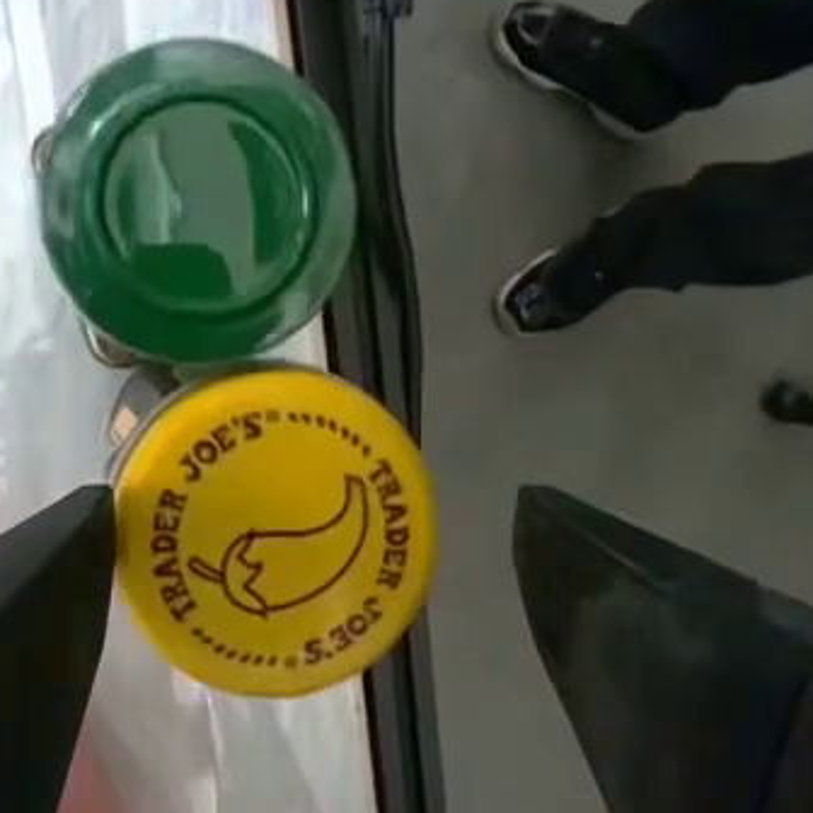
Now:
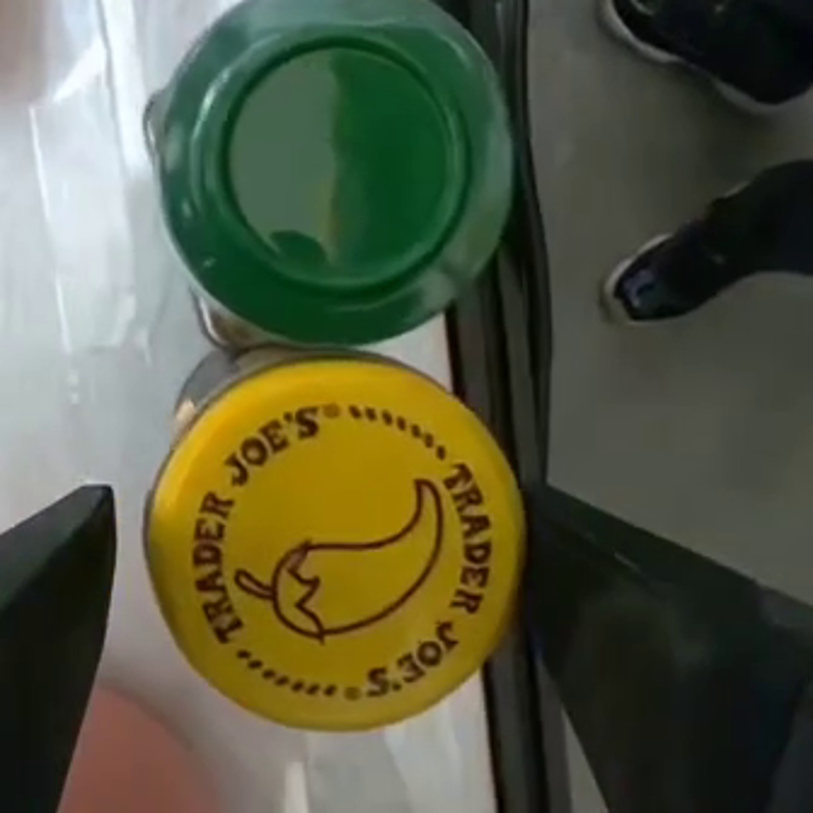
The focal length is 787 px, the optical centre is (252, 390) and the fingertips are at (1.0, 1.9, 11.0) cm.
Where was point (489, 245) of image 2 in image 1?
[333, 275]
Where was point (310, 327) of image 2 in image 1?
[187, 347]
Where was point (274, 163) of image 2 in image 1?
[144, 203]
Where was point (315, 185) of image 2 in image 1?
[180, 223]
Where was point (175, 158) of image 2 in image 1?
[57, 193]
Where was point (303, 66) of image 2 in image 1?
[168, 118]
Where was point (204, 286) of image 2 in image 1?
[86, 315]
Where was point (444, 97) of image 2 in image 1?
[292, 148]
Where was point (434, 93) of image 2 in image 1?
[283, 144]
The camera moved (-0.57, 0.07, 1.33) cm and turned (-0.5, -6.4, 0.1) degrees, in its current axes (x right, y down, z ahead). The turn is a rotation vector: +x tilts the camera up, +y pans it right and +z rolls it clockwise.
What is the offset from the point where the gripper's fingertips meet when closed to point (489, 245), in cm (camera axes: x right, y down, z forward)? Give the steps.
In image 1: (333, 275)
Lens distortion: small
Corrected for the turn = (333, 275) rotated by (0.5, 6.4, -0.1) degrees = (423, 266)
Disparity in x = 423 − 489 = -66 px
Pixels from centre = 423 − 252 = 171 px
Depth = (focal length × move right − pixels from centre × move ahead) ÷ disparity = (787 × (-0.57) − 171 × 1.33) ÷ (-66) = (-448.59 − 227.43) ÷ (-66) = -676.02 ÷ (-66) = 10.2 cm
Right of the camera = (x − centre x) × depth ÷ focal length = (489 − 252) × 10.2 ÷ 787 = 3.1 cm
Down from the camera = (y − centre y) × depth ÷ focal length = (245 − 390) × 10.2 ÷ 787 = -1.9 cm
From the fingertips = (right, down, depth) − fingertips = (3.1, -1.9, 10.2) − (1.0, 1.9, 11.0) = (2.1, -3.8, -0.8) cm
Between the fingers? no
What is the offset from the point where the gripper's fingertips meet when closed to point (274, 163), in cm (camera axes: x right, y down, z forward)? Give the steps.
In image 1: (144, 203)
Lens distortion: small
Corrected for the turn = (144, 203) rotated by (0.5, 6.4, -0.1) degrees = (232, 198)
Disparity in x = 232 − 274 = -42 px
Pixels from centre = 232 − 252 = -20 px
Depth = (focal length × move right − pixels from centre × move ahead) ÷ disparity = (787 × (-0.57) − (-20) × 1.33) ÷ (-42) = (-448.59 − (-26.6)) ÷ (-42) = -421.99 ÷ (-42) = 10.0 cm
Right of the camera = (x − centre x) × depth ÷ focal length = (274 − 252) × 10.0 ÷ 787 = 0.3 cm
Down from the camera = (y − centre y) × depth ÷ focal length = (163 − 390) × 10.0 ÷ 787 = -2.9 cm
From the fingertips = (right, down, depth) − fingertips = (0.3, -2.9, 10.0) − (1.0, 1.9, 11.0) = (-0.7, -4.8, -1.0) cm
Between the fingers? no
